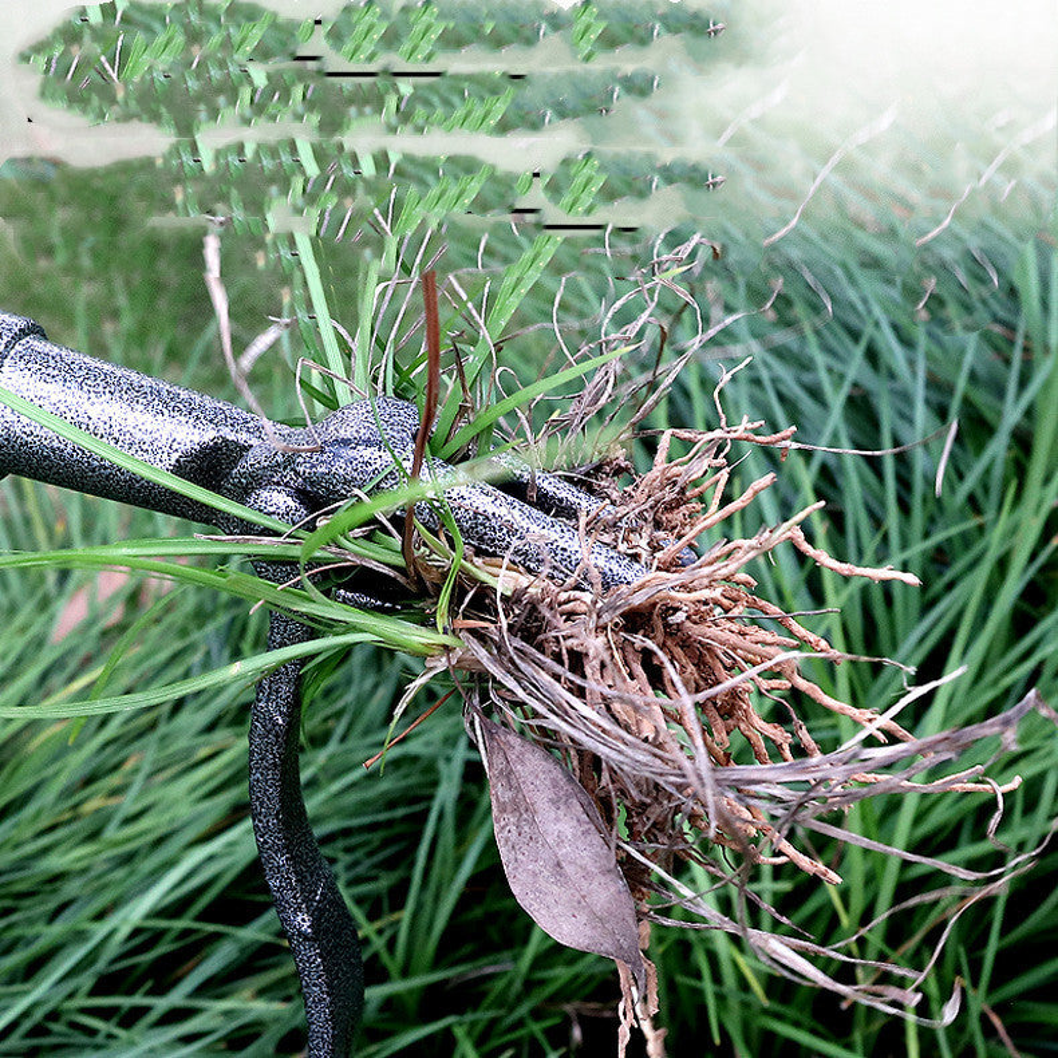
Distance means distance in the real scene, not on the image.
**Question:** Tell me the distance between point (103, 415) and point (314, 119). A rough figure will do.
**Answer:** 0.15m

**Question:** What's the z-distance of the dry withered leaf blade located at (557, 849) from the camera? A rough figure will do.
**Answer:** 0.41m

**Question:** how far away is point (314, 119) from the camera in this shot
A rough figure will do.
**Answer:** 0.54m

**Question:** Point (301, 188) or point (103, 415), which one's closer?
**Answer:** point (103, 415)

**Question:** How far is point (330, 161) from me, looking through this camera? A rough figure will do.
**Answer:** 0.53m

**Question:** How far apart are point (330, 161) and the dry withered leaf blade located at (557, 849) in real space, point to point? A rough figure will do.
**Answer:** 0.25m

